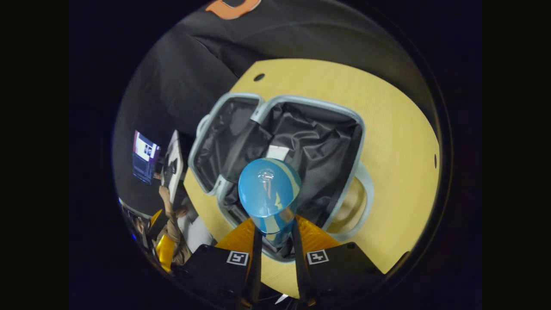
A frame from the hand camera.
camera-to-pixel (208,99) distance (centimeters):
65.5
farther from lens, pixel (207,258) or pixel (169,136):
pixel (169,136)
real distance pixel (169,136) to pixel (208,99) (centimeters):
54.1
pixel (269,171) depth (centimeters):
7.6
depth order pixel (181,88) vs pixel (289,183) - farther:
pixel (181,88)
distance from camera to pixel (178,80) (centimeters):
45.7
pixel (181,88)–pixel (178,80) distance (centimeters):
6.4
